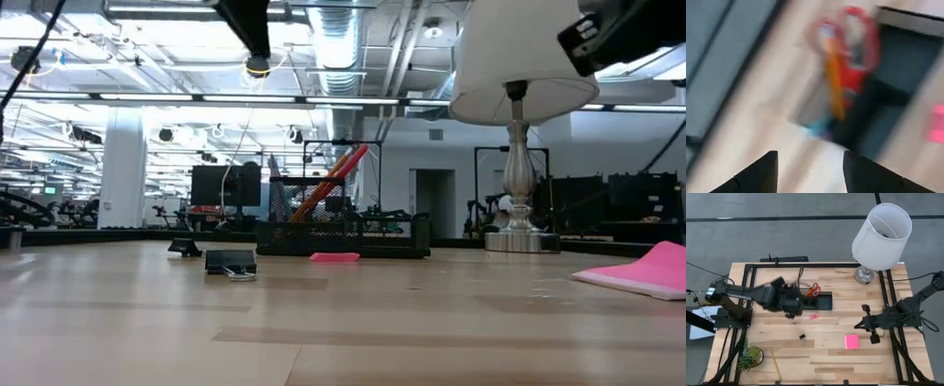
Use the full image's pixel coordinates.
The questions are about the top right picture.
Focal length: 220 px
Which way, and how far, should the hand shift sideways to be centered on the orange pen near (x=834, y=77), in centimetres? Return JSON. Use signs: + is right. Answer: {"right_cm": 4.1}
what's the forward distance to the orange pen near (x=834, y=77) from the fingertips along the approach axis
In centimetres, please. Return JSON. Answer: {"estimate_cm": 17.1}
Based on the wrist camera, what up or down move of the end effector aligns it with the orange pen near (x=834, y=77), in centimetres? Return JSON. Positive means up. Answer: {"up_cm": 1.8}
